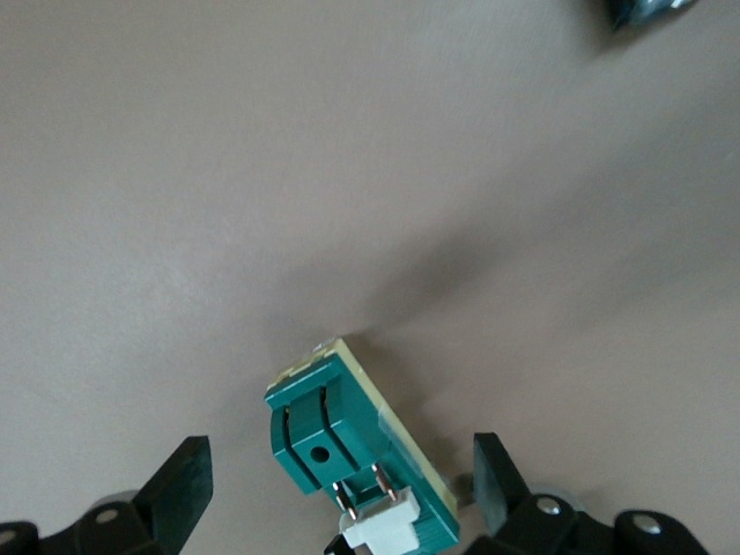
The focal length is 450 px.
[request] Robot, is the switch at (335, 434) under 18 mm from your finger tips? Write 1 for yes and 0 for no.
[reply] 0
